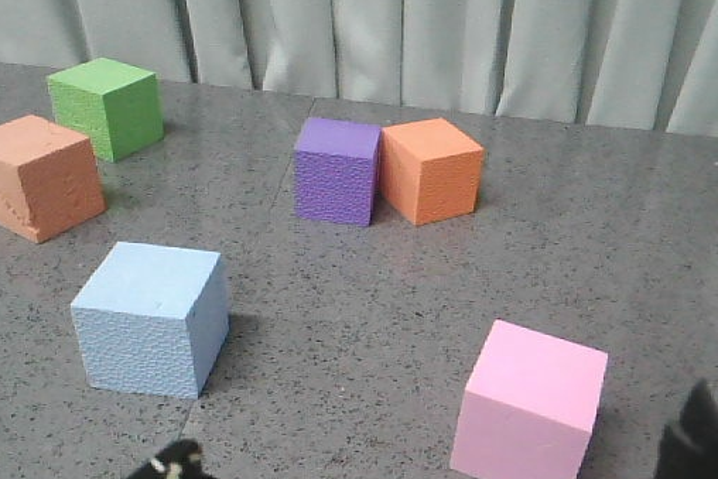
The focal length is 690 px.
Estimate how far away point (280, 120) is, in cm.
69.3
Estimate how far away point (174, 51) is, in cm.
72.6
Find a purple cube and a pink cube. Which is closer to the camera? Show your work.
Purple cube: pixel (337, 151), depth: about 52.0 cm
Pink cube: pixel (532, 392), depth: about 33.5 cm
Comparison: 33.5 < 52.0
Closer: pink cube
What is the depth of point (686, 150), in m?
0.727
